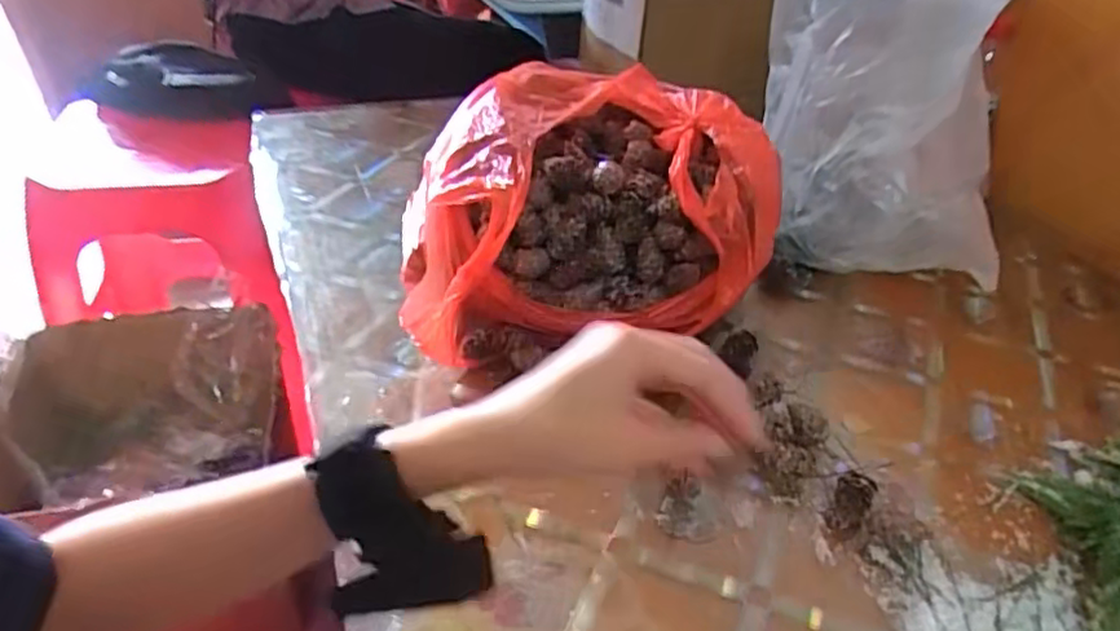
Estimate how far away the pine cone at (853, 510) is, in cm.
46.1
